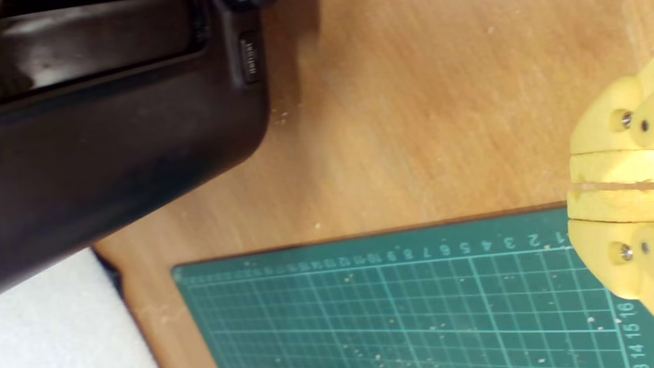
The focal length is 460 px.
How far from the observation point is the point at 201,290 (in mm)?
496

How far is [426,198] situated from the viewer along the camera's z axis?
0.315 m

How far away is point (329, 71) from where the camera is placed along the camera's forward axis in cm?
31.9

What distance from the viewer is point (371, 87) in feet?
1.006

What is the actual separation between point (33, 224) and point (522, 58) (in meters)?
0.249

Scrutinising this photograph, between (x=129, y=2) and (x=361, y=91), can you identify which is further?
(x=361, y=91)

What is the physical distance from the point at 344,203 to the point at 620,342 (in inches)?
7.66

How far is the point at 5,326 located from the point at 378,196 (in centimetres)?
43.7

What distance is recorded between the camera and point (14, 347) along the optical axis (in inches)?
19.32

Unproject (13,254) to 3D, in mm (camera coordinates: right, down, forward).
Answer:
(-130, 29, 191)

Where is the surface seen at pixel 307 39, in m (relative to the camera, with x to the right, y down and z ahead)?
(-0.013, -0.098, 0.319)

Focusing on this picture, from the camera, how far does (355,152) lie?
0.332m

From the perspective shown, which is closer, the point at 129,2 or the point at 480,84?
the point at 129,2

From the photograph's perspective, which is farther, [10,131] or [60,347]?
[60,347]

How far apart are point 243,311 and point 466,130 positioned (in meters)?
0.300

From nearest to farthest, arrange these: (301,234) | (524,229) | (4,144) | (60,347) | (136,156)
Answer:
(4,144), (136,156), (524,229), (301,234), (60,347)

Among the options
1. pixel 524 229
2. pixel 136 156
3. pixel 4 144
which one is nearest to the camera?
pixel 4 144

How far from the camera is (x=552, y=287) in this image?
0.292 m

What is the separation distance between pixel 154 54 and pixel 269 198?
7.43 inches

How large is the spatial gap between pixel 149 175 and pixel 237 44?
0.092 meters

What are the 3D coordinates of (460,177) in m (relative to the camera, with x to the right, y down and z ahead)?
(0.085, -0.004, 0.298)

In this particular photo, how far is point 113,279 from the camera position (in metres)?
0.584

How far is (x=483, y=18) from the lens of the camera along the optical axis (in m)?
0.258
